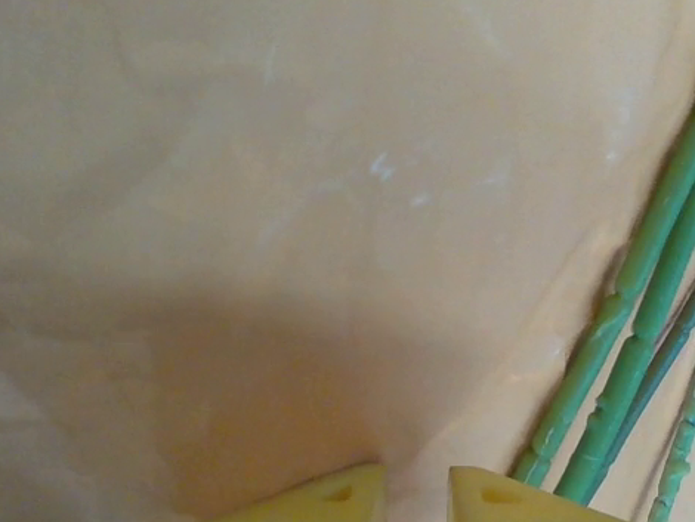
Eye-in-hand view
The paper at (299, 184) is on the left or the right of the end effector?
left
